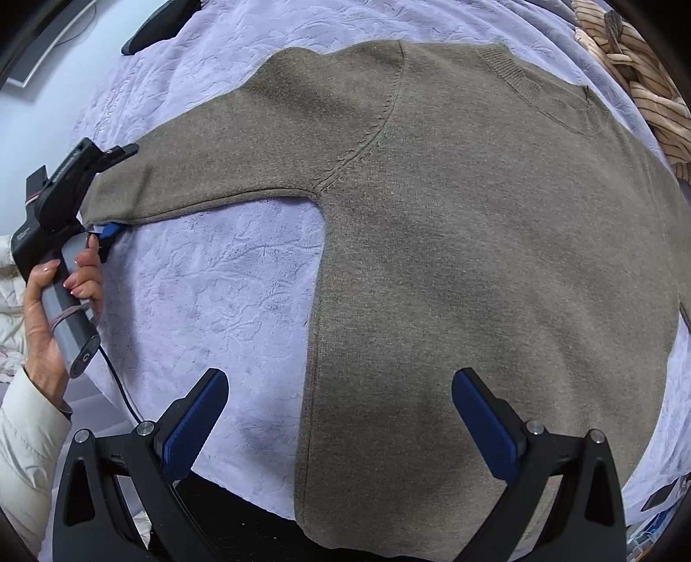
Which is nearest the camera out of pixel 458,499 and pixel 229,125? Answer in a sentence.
That's pixel 458,499.
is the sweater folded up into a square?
No, it's spread out with a sleeve extended to the side.
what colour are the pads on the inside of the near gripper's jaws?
dark blue
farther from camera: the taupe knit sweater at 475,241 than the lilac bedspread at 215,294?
No
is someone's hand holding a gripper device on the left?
Yes, a hand is gripping a grey and black device there.
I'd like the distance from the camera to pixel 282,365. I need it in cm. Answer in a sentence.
Pixel 282,365 sits about 17.4 cm away.
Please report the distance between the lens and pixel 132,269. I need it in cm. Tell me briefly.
Roughly 20.9 cm from the viewpoint.
